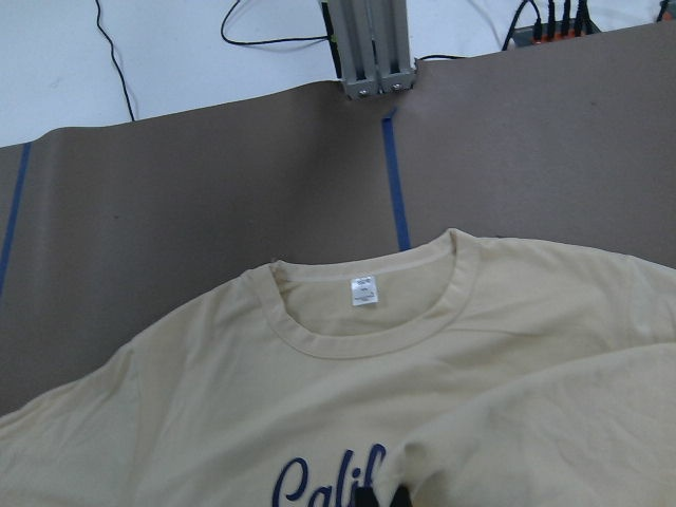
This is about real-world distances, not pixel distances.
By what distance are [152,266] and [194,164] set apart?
11.4cm

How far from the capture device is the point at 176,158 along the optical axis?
0.503 metres

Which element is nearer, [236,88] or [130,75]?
[236,88]

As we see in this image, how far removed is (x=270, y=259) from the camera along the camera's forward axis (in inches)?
17.26

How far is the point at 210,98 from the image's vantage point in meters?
0.670

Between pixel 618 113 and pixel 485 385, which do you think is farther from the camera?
pixel 618 113

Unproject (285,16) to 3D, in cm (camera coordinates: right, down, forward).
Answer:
(-7.8, -34.3, 71.1)

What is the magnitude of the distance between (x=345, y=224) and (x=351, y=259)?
0.035 metres

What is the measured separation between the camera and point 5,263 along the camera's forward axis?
0.490 meters

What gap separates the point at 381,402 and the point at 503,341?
0.104 metres

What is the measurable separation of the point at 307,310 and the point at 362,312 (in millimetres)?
47

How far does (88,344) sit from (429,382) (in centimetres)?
30.2

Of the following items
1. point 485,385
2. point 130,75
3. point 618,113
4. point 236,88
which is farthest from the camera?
point 130,75

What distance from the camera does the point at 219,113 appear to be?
517mm

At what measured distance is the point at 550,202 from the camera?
41.1 cm

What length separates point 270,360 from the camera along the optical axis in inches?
15.77

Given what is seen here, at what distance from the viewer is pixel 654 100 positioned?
0.430 meters

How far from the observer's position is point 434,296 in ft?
1.303

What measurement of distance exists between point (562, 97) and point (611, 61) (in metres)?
0.060

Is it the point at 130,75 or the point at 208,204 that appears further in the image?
the point at 130,75

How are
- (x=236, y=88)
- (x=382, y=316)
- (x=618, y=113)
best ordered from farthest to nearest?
(x=236, y=88), (x=618, y=113), (x=382, y=316)

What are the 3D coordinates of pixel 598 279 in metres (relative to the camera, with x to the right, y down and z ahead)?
(0.201, 0.021, 0.379)

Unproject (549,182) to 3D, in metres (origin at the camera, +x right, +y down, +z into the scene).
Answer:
(0.180, -0.060, 0.418)
